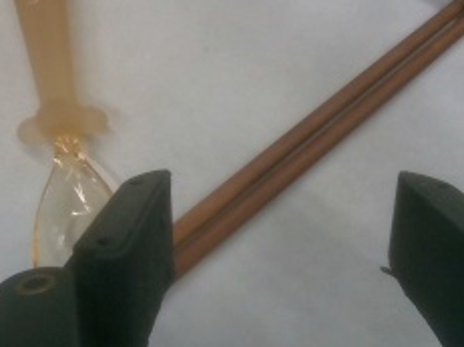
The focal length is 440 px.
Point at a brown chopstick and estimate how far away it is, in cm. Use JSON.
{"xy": [217, 215], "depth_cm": 14.1}
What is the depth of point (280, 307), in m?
0.14
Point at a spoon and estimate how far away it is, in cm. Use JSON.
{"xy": [67, 121], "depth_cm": 13.5}
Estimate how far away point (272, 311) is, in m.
0.14
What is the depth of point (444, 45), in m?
0.15
